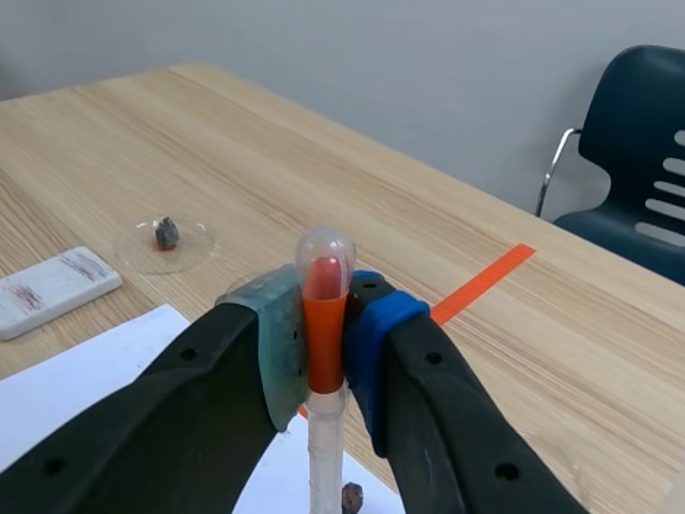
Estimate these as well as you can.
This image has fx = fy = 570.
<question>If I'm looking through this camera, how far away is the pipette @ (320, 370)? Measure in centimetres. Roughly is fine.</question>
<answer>Approx. 11 centimetres.</answer>
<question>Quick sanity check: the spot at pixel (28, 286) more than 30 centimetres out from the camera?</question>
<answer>Yes.</answer>
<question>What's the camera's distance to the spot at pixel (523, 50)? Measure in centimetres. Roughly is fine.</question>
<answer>Approx. 109 centimetres.</answer>
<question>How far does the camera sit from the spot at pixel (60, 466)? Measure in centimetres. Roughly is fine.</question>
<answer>Approx. 6 centimetres.</answer>
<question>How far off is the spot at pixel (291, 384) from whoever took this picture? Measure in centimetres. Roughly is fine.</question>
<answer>Approx. 11 centimetres.</answer>
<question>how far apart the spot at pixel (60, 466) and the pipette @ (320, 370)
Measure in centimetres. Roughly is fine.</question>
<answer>Approx. 5 centimetres.</answer>
